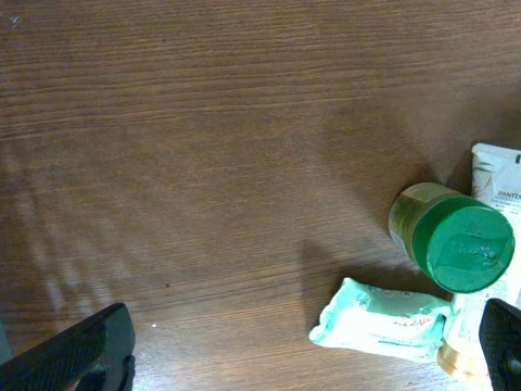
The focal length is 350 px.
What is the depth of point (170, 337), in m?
0.33
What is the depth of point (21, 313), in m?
0.31
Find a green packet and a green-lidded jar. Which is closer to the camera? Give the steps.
Green packet: at (379, 320), depth ~ 30.0 cm
Green-lidded jar: at (452, 232), depth ~ 23.9 cm
Compare the depths: 23.9 < 30.0
Closer to the camera: green-lidded jar
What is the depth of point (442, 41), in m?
0.29
